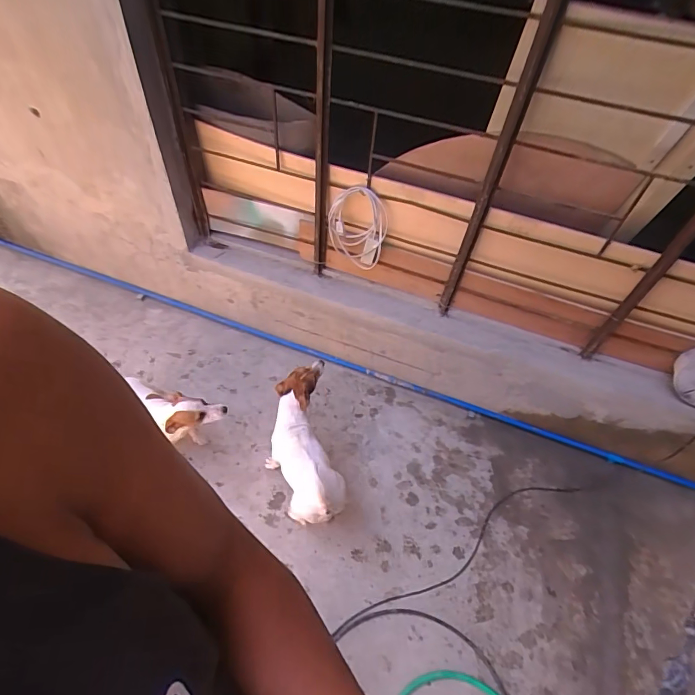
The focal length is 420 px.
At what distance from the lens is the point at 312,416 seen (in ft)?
5.657

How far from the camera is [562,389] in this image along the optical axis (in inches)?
58.95

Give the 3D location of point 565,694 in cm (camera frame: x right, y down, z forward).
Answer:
(62.6, 99.3, 119.0)

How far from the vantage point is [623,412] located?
1464mm

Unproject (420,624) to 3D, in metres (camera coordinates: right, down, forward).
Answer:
(0.223, 0.845, 1.267)

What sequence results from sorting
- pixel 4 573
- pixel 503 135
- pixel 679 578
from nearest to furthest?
1. pixel 4 573
2. pixel 503 135
3. pixel 679 578

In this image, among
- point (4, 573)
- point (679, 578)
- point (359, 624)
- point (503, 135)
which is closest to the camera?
point (4, 573)

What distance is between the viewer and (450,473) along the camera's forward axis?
5.228 ft

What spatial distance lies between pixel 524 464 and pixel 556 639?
0.557 m

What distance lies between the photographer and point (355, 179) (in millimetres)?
1328

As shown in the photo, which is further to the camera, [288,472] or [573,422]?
[573,422]

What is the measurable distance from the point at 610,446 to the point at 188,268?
1803 mm

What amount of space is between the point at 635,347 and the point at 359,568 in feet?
3.796

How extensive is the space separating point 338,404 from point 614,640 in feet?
3.891

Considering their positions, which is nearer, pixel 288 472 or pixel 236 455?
pixel 288 472

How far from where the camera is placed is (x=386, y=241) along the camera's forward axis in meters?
1.456

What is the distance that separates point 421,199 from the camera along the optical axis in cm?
127.3

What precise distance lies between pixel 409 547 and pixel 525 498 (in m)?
0.482

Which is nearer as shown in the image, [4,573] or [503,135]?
[4,573]

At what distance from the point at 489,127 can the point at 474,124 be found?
0.148 feet

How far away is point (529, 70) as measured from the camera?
3.125ft

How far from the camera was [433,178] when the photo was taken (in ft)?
4.069

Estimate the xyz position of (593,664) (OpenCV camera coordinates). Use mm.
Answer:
(728, 941, 1232)
